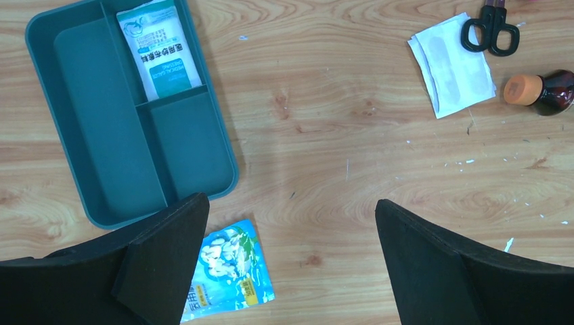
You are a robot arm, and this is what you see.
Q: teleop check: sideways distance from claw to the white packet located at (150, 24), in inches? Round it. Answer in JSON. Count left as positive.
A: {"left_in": 6}
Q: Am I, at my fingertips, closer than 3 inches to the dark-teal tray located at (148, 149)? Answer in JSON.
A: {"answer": false}
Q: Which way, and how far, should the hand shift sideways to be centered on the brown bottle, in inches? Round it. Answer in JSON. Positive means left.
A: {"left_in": -9}
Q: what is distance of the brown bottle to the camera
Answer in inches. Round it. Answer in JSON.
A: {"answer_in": 11}
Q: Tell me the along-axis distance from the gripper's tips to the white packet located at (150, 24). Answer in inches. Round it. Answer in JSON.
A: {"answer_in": 9}
